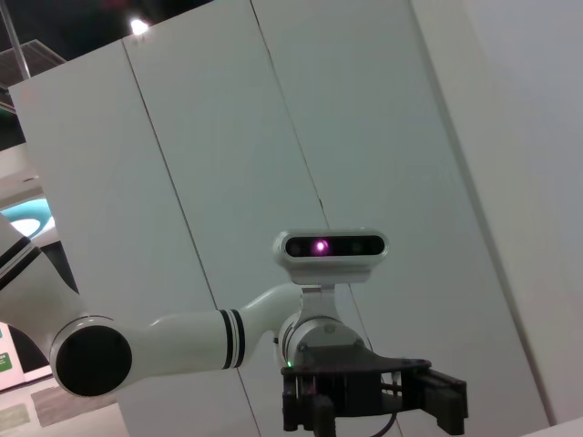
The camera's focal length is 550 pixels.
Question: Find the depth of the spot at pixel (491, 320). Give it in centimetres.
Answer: approx. 108.1 centimetres

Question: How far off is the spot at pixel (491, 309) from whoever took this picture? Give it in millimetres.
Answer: approx. 1082 millimetres

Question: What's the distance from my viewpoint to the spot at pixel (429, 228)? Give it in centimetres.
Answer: approx. 110.7 centimetres

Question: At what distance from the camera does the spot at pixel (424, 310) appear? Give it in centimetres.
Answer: approx. 109.8 centimetres

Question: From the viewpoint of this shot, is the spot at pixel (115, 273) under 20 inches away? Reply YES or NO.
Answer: NO

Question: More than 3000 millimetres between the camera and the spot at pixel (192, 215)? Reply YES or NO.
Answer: NO

